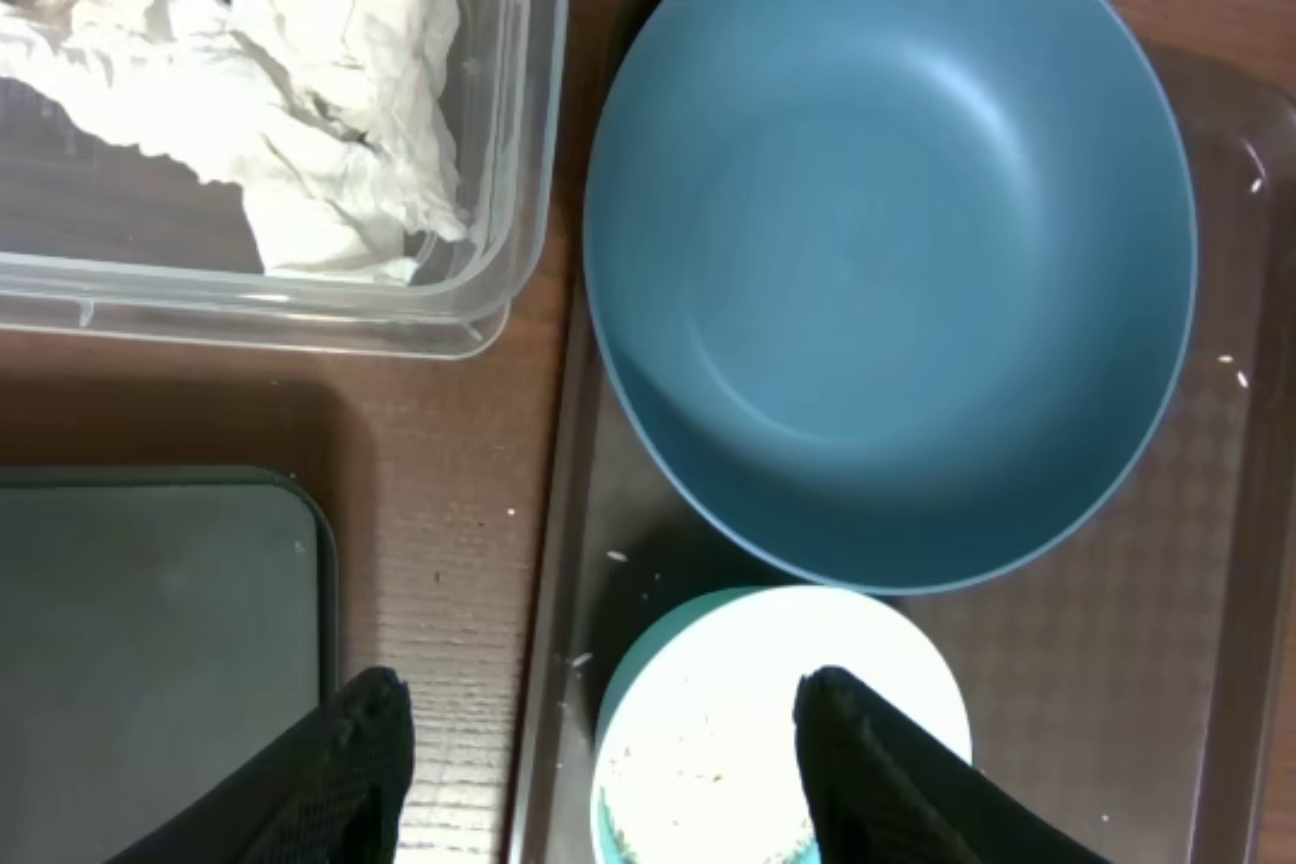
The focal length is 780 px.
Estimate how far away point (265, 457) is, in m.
0.237
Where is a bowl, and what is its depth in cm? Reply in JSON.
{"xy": [889, 226], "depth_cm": 27.7}
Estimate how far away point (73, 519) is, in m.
0.224
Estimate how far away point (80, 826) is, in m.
0.226
